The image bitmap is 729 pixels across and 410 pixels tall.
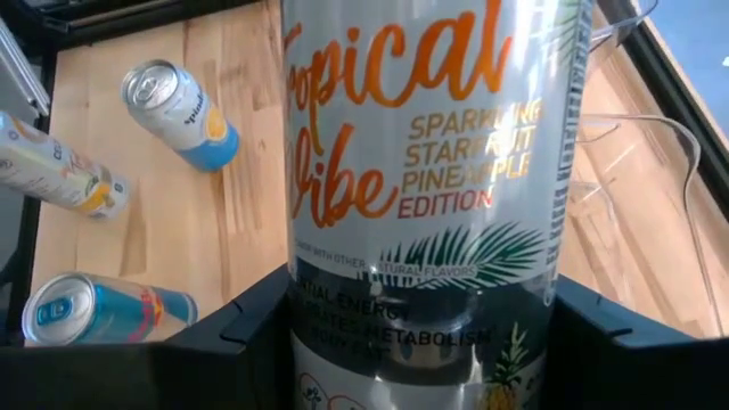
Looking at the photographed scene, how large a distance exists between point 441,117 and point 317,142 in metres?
0.02

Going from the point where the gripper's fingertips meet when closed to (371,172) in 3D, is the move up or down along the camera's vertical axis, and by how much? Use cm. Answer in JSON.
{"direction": "up", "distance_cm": 2.4}

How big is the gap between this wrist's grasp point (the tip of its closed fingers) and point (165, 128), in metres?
0.32

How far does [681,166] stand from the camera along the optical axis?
14.95 inches

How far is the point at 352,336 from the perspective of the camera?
64 mm

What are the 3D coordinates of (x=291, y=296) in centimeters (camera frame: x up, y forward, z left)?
(-1.8, 7.5, 1.6)

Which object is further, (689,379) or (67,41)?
(67,41)

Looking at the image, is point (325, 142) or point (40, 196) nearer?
point (325, 142)

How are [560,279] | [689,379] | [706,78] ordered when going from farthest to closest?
[706,78], [560,279], [689,379]

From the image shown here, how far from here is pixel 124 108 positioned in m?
0.48

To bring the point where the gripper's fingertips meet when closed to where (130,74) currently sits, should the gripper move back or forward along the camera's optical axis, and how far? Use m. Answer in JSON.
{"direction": "forward", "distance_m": 0.226}

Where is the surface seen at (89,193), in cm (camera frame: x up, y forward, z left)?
(1.4, 37.9, 29.3)

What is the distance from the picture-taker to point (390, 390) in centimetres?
6.3

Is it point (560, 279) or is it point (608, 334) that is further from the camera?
point (560, 279)

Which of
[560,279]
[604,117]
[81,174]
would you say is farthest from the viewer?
[604,117]

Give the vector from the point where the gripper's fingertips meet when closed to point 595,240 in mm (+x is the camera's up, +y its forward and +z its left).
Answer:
(-16, 255, -210)

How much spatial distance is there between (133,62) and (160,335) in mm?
389

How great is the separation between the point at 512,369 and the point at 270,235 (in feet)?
1.18

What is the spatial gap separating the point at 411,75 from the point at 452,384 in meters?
0.05

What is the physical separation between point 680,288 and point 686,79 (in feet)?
0.76

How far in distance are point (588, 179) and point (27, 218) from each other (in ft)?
2.10

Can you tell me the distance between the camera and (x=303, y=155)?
0.214ft

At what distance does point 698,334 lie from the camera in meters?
0.33

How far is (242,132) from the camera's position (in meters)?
0.45

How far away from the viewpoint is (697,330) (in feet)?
1.08

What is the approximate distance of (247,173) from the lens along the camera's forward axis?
0.43 meters

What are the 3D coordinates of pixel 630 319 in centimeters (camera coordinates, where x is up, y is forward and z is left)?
(-2.1, 6.7, -4.7)
